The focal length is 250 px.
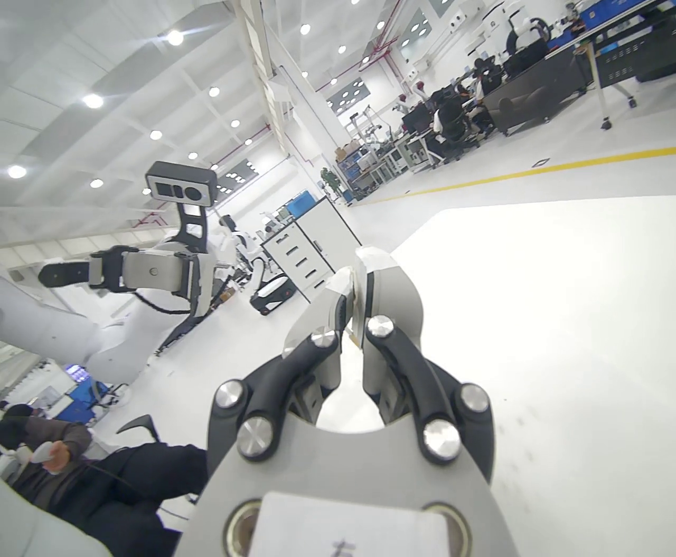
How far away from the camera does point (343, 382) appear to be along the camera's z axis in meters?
0.398

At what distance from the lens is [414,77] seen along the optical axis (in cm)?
608.9

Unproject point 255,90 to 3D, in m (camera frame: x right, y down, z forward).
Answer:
(-1.889, -3.864, 5.336)

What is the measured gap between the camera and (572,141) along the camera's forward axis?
2.100 meters

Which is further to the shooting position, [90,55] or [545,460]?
[90,55]

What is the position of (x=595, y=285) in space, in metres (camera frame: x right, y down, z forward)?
(0.261, 0.019, 0.245)

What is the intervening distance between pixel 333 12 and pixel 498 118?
3.821 m

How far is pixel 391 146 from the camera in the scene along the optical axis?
618.3 centimetres

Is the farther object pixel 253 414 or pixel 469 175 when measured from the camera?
pixel 469 175

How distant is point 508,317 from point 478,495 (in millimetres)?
296

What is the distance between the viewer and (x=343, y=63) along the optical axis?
6.088 m

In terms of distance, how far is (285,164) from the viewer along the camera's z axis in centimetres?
618.3

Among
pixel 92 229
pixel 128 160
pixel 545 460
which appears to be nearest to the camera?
pixel 545 460

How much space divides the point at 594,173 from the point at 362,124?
5.934m

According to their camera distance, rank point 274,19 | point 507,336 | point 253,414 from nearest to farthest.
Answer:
point 253,414
point 507,336
point 274,19

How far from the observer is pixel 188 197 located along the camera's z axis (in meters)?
0.273

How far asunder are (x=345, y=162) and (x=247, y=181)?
250.1 cm

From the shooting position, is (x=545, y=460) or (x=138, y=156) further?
(x=138, y=156)

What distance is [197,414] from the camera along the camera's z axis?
245.3 cm

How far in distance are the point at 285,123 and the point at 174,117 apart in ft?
8.585

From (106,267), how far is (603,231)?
555 millimetres

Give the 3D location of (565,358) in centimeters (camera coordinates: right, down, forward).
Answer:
(19.9, 8.2, 21.2)

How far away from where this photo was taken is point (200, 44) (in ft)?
11.331
